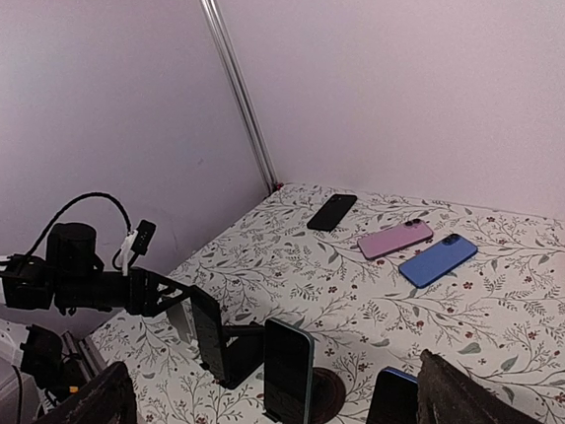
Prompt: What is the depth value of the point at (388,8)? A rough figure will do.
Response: 543 mm.

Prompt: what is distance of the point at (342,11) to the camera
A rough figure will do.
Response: 608 mm.

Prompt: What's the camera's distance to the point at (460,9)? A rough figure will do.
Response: 457 mm.

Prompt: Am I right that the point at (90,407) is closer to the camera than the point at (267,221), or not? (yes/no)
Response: Yes.

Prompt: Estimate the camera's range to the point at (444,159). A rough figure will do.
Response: 646 mm.

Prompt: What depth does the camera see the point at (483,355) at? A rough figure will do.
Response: 369 mm.

